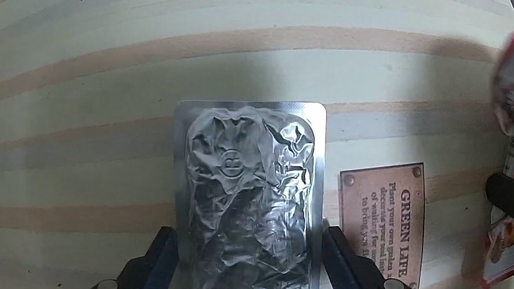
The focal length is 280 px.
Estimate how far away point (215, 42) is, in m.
0.142
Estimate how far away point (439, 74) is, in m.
0.141
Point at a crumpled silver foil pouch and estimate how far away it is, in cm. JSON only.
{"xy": [249, 218], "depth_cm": 12.6}
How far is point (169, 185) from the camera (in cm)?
13.6
